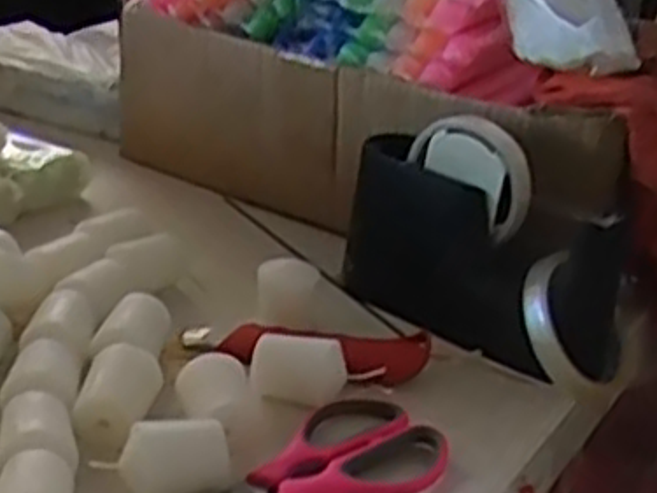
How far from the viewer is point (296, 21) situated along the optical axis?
78.8 cm

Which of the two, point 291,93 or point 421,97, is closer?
point 421,97

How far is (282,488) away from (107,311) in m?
0.18

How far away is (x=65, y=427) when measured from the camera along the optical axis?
20.33 inches

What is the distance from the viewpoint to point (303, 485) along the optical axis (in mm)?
516

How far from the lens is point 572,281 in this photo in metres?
0.63

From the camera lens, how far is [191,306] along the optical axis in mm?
703

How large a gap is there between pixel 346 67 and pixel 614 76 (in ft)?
0.61

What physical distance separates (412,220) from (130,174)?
1.029ft

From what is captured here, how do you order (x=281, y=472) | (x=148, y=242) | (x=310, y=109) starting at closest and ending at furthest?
(x=281, y=472), (x=148, y=242), (x=310, y=109)

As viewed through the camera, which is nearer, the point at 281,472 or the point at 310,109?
the point at 281,472

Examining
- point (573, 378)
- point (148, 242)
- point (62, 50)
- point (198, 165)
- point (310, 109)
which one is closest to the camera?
point (573, 378)

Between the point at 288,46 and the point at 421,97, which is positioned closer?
the point at 421,97

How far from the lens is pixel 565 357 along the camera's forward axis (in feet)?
2.00

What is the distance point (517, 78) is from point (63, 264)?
34.2cm

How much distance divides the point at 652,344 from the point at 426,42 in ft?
0.85

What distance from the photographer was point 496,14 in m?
0.73

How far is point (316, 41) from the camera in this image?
77.7 cm

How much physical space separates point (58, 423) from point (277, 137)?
345 millimetres

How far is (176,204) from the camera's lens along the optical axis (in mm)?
872

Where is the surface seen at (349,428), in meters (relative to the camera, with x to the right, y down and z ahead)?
(0.011, 0.099, 0.571)

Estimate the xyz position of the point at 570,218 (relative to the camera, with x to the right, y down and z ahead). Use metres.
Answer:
(0.142, -0.017, 0.618)

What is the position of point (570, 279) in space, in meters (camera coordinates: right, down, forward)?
(0.144, 0.020, 0.627)
